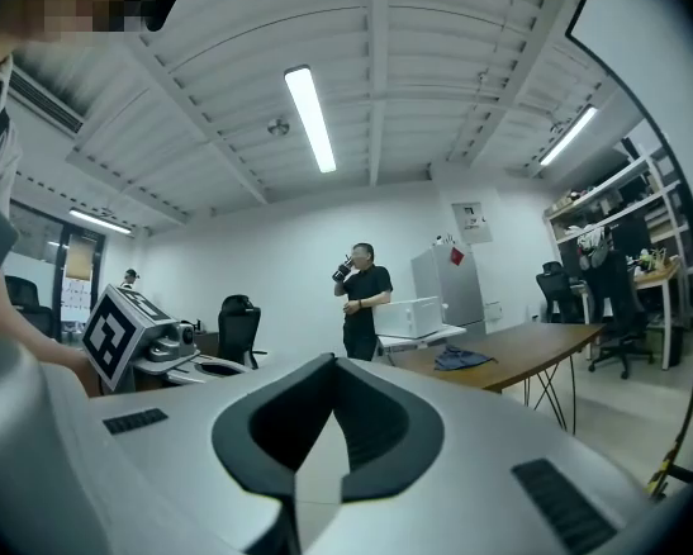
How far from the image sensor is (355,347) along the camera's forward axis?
63.33 inches

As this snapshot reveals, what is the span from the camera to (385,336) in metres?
1.456

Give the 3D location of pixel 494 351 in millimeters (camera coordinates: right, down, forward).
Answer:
(667, 341, 733)

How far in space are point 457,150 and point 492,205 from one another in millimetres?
926

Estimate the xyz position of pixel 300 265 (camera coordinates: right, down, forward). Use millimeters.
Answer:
(-611, -159, 2518)

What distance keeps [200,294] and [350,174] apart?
298.7 centimetres

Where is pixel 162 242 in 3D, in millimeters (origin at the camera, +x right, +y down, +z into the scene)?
(-3620, -629, 2815)

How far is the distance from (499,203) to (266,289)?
355.6 cm

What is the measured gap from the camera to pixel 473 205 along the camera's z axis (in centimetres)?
227.9

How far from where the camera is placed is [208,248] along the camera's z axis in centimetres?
268.9

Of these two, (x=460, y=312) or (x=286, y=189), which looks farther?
(x=286, y=189)

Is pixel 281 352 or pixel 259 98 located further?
pixel 281 352

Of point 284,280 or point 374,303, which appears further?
point 284,280

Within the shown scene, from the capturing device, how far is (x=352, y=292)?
5.558 ft

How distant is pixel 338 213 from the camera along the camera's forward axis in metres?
2.574

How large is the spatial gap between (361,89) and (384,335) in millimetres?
2177

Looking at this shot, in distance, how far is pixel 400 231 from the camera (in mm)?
2456

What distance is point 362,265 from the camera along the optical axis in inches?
66.06

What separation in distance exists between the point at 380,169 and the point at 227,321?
2670 mm

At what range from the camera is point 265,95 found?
120.1cm

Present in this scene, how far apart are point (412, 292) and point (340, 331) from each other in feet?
3.352
